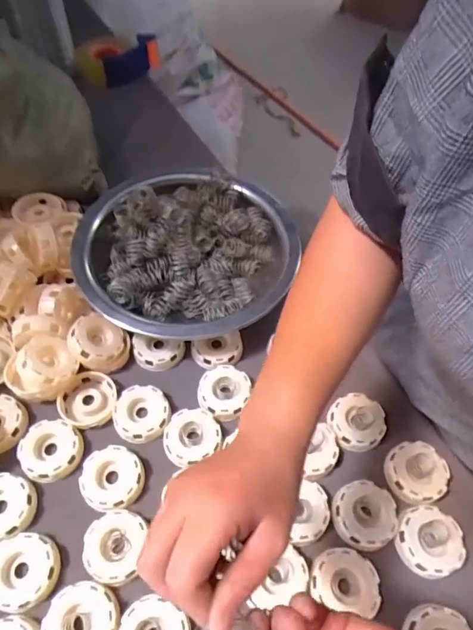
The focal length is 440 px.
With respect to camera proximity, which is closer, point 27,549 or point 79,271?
point 27,549

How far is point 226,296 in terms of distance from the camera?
599mm

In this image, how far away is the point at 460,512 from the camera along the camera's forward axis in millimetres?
501

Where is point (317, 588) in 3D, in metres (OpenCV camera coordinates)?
(0.079, 0.268, 0.434)

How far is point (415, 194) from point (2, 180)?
610 mm

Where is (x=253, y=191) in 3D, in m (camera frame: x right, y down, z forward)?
(0.027, -0.197, 0.703)

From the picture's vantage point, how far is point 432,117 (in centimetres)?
21.8

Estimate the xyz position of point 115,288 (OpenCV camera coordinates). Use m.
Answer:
(-0.157, -0.034, 0.573)

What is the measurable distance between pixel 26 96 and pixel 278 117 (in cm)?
200.3

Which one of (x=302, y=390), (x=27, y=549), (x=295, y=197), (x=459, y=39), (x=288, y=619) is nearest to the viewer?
(x=459, y=39)

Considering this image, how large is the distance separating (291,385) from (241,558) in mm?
111

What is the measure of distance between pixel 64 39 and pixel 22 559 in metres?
0.936

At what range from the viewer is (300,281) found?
0.333 metres

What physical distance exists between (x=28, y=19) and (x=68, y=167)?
0.377 m

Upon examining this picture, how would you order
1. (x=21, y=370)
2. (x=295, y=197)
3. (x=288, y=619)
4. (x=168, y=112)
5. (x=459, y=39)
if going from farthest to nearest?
(x=295, y=197) > (x=168, y=112) > (x=21, y=370) > (x=288, y=619) > (x=459, y=39)

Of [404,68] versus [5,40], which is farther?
[5,40]

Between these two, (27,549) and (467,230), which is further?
(27,549)

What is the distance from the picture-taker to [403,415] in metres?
0.547

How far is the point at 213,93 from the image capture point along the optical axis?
2001mm

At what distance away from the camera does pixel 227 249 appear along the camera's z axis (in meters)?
0.644

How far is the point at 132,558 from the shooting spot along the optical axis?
439 millimetres

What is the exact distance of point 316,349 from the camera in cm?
30.5
